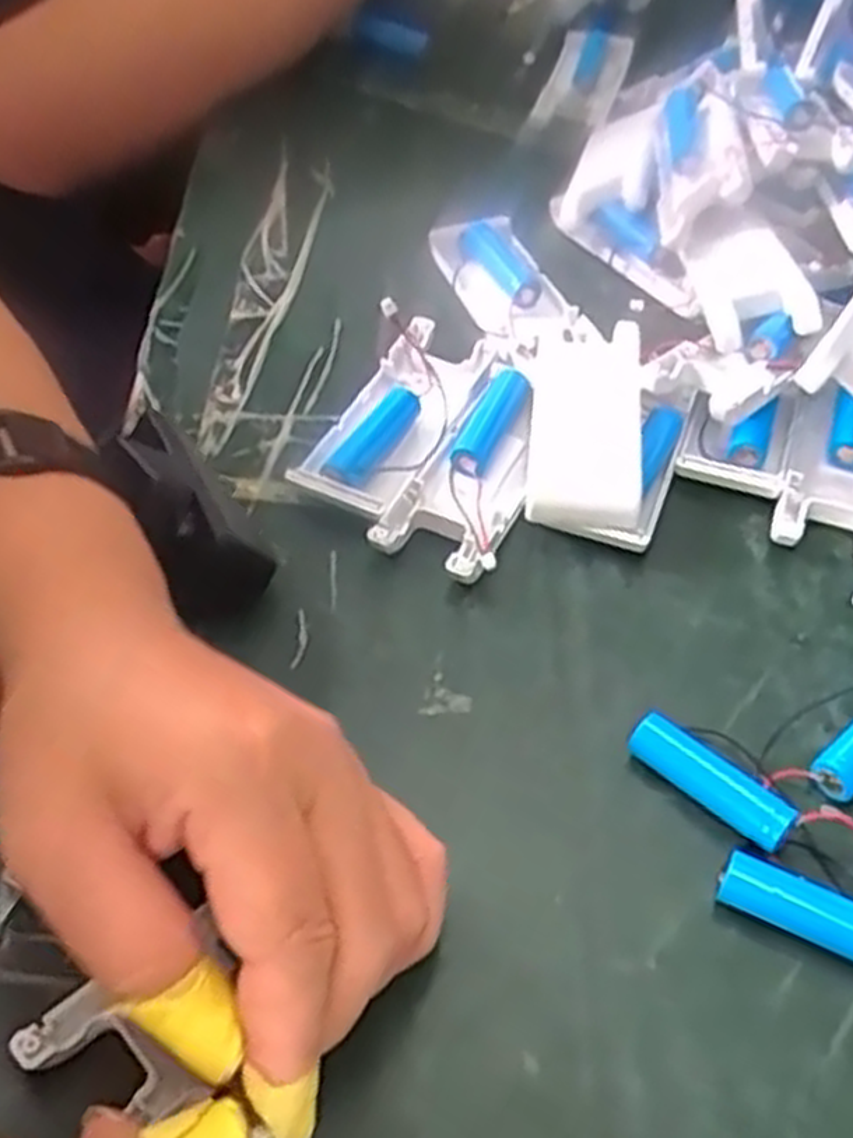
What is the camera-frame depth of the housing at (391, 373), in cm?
40.4
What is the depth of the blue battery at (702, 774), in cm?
30.6
